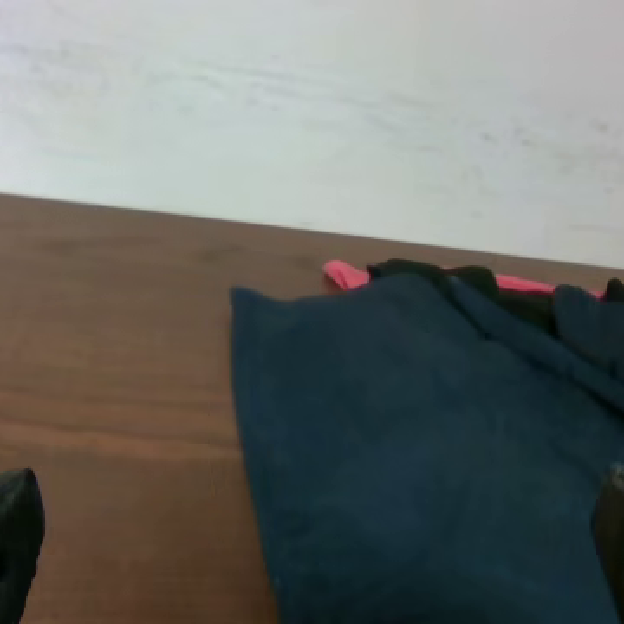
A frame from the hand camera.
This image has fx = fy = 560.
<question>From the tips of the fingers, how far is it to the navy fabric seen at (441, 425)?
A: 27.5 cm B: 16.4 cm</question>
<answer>A</answer>
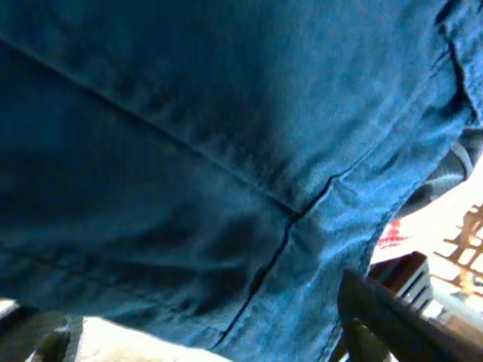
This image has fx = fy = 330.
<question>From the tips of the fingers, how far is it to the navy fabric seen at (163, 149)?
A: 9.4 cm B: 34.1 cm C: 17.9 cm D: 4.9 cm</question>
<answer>D</answer>
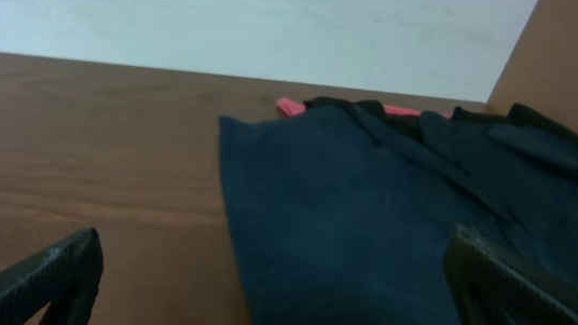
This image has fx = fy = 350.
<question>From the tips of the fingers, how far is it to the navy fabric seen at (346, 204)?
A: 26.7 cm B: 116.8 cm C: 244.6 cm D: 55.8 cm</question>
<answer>A</answer>
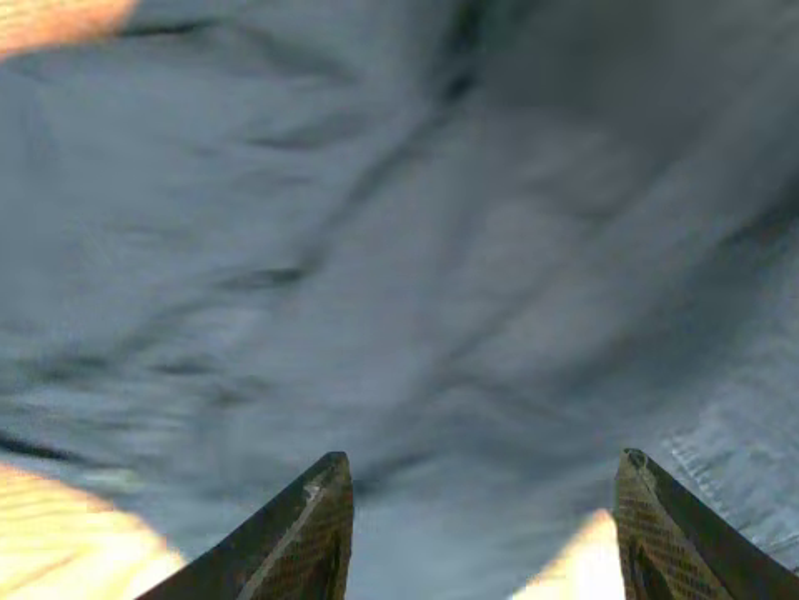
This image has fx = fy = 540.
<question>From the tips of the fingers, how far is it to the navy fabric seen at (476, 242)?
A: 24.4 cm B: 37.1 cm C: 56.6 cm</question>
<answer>A</answer>
